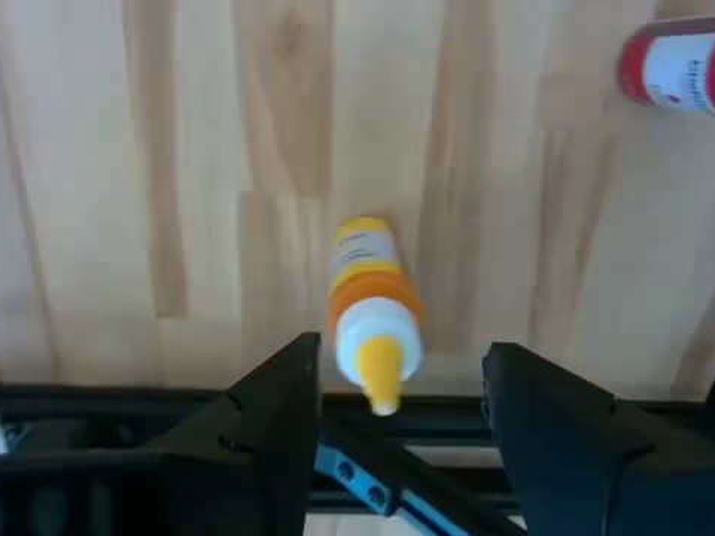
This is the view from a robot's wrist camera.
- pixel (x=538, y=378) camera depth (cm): 8
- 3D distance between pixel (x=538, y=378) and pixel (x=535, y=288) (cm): 19
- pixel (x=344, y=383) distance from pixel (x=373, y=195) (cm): 11
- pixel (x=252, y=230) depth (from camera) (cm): 24
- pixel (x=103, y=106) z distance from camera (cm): 21
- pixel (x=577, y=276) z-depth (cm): 25
